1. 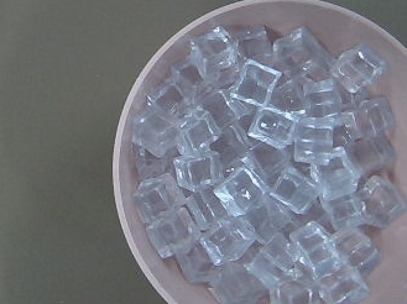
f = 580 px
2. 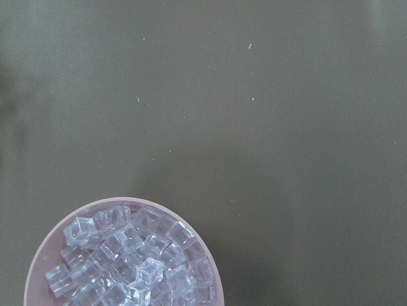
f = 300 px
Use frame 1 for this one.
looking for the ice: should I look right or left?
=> Right.
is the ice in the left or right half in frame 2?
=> Left.
